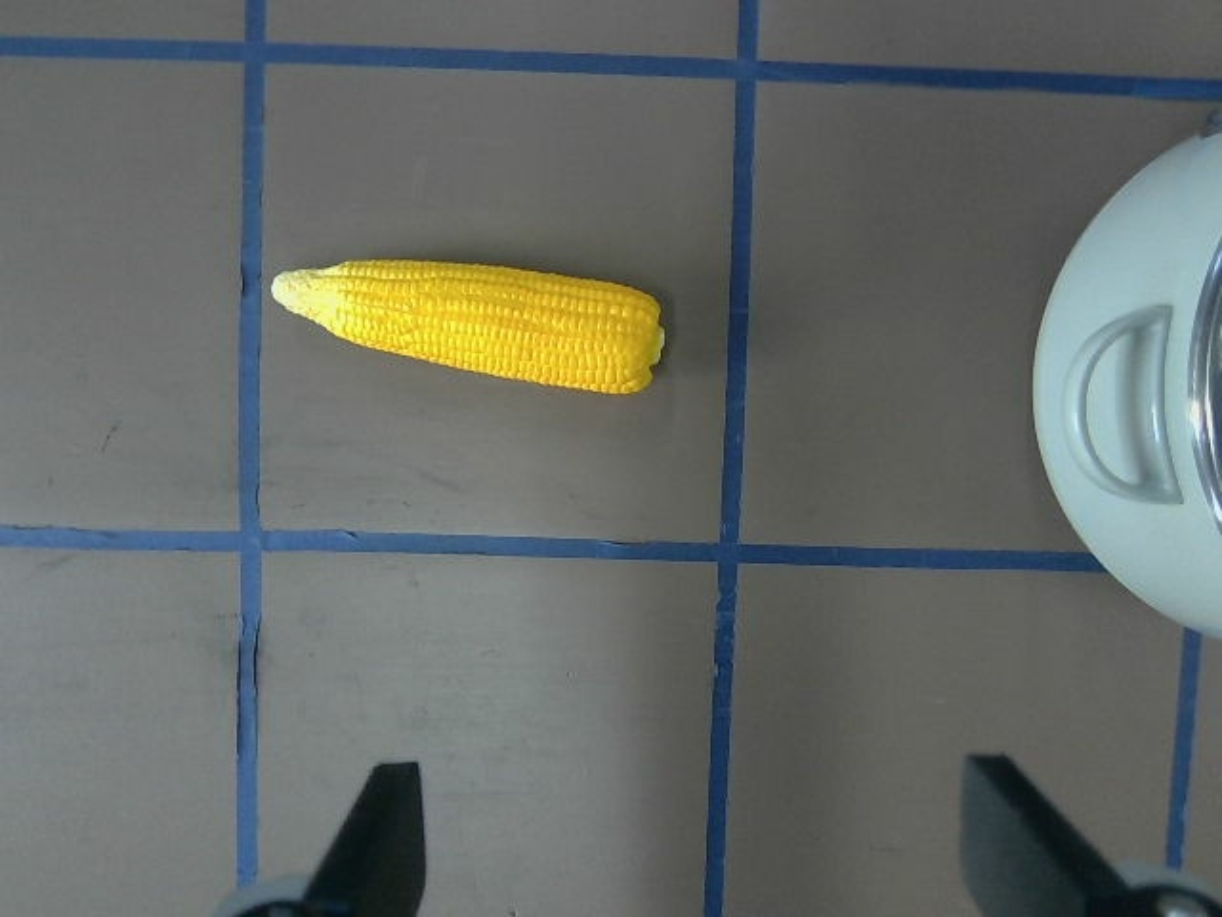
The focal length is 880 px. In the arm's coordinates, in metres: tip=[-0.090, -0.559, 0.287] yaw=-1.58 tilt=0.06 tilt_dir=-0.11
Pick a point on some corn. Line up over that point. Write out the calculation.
Corn: pixel (548, 329)
Going straight down, the gripper lands at: (638, 549)
Gap right in the image ≈ -0.040 m
Gap up in the image ≈ 0.106 m
Image right, in the arm's axes = (cos(yaw), sin(yaw)) = (cos(-1.58), sin(-1.58)) = (-0.009, -1.000)
Image up, in the arm's axes = (-sin(yaw), cos(yaw)) = (1.000, -0.009)
Move = gap right * image right + gap up * image up = -0.040 * (-0.009, -1.000) + 0.106 * (1.000, -0.009) = (0.106, 0.039) m
New position = tip + move = (-0.090, -0.559) + (0.106, 0.039) = (0.016, -0.520) m
Length of the move = sqrt(0.106^2 + 0.039^2) = 0.113 m
Lined up before the move (within 0.02 m)? 0.113 >= 0.02, so no
